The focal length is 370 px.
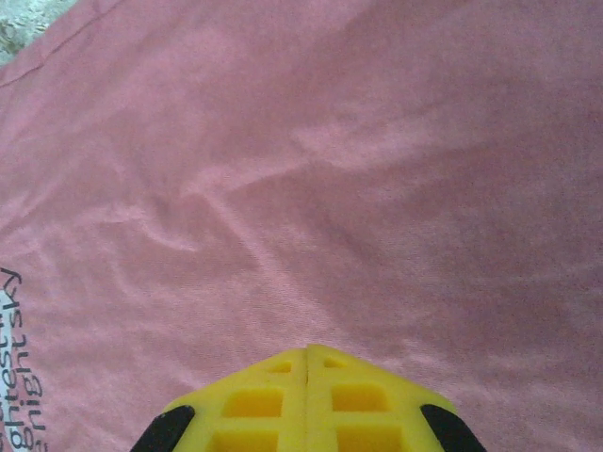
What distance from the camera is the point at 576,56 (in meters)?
0.095

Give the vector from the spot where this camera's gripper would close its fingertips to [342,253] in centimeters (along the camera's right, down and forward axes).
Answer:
(1.2, -2.6, 3.2)

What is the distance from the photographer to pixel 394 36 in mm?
114

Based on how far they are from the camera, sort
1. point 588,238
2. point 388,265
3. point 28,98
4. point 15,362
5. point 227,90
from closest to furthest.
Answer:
point 588,238 < point 388,265 < point 227,90 < point 28,98 < point 15,362

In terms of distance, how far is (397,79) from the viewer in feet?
0.375

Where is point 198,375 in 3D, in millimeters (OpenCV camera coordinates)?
(-45, 64, 156)

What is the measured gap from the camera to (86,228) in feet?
0.596

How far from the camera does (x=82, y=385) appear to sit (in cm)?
19.1

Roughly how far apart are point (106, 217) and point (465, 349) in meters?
0.162

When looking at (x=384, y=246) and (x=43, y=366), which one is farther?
(x=43, y=366)

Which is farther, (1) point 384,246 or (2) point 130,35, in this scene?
(2) point 130,35

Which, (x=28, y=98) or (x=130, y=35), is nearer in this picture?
(x=130, y=35)

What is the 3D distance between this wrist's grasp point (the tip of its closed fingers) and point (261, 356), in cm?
5.4

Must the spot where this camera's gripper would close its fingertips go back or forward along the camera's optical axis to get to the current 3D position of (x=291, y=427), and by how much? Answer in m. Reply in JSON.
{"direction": "back", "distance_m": 0.036}

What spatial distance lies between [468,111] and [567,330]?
0.219ft

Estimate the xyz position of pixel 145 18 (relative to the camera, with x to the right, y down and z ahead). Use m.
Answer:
(-0.068, -0.090, 0.157)

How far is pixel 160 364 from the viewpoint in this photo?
16.6cm

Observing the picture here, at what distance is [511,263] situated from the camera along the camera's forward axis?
104mm

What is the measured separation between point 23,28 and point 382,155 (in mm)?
207

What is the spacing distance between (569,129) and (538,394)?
74mm

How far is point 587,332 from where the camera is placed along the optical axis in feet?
0.320

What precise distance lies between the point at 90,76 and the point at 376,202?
15.0 centimetres

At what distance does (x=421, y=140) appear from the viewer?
112mm

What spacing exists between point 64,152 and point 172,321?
0.346 ft

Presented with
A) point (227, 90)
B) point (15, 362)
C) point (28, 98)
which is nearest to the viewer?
point (227, 90)

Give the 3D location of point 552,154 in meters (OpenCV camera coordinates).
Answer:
(0.067, -0.019, 0.098)

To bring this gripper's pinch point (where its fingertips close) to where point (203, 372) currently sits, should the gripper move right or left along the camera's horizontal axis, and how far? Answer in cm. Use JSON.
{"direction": "left", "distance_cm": 4.3}
